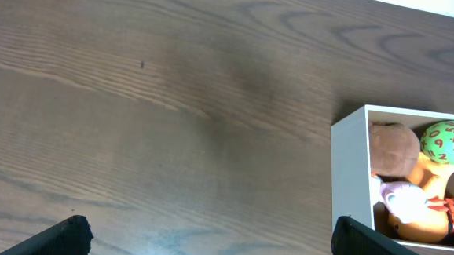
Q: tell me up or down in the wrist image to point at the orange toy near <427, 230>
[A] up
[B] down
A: [B]
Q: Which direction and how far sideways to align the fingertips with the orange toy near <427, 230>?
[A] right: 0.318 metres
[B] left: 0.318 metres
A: [A]
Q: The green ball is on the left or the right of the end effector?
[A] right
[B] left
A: [A]
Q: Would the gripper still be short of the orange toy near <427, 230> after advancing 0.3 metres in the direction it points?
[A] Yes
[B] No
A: [B]
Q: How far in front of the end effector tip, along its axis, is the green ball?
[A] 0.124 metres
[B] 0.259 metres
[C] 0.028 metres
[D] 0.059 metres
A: [B]
